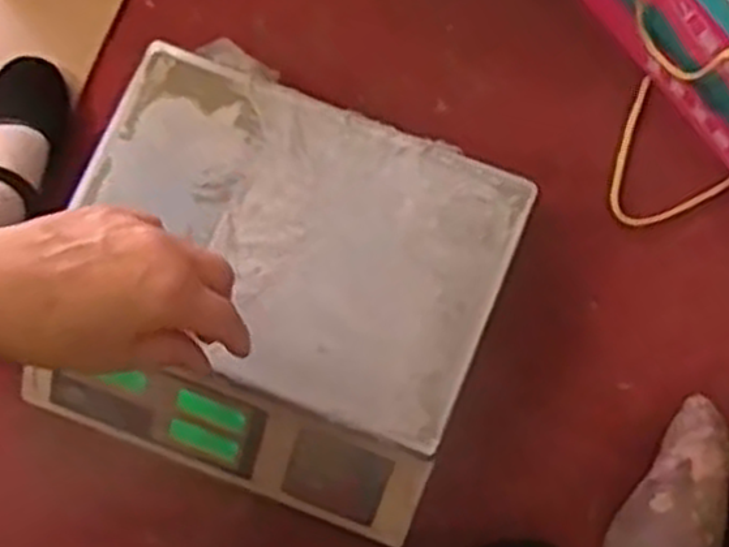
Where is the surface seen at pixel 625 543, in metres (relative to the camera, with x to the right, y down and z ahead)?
(0.202, 0.209, 0.739)

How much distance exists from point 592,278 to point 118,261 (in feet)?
1.762

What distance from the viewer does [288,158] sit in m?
0.772

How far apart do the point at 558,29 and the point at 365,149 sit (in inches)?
10.15

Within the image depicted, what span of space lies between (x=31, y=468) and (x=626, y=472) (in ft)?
1.616

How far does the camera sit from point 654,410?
0.816 metres

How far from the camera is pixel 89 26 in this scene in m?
0.912

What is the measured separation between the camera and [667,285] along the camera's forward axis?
2.778 ft

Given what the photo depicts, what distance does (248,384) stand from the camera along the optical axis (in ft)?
2.400

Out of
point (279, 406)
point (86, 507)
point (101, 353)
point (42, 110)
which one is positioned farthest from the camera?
point (42, 110)

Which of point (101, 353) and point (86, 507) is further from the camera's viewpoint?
point (86, 507)

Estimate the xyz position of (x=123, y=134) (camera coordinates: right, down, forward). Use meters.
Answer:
(-0.190, -0.109, 0.779)

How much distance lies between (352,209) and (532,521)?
294 millimetres

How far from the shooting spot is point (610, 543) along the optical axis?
75.2cm

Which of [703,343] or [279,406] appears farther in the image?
[703,343]

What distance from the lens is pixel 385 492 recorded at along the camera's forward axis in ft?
2.470

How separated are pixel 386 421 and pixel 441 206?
173 mm

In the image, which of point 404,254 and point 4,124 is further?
point 4,124

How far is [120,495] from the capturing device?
800mm

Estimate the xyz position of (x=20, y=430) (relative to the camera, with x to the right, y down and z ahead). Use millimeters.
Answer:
(-285, 131, 813)

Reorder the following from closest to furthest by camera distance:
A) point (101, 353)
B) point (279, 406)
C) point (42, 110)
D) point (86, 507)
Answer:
point (101, 353)
point (279, 406)
point (86, 507)
point (42, 110)

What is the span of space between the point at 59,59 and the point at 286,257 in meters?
0.314

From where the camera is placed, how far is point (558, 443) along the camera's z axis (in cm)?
81.5
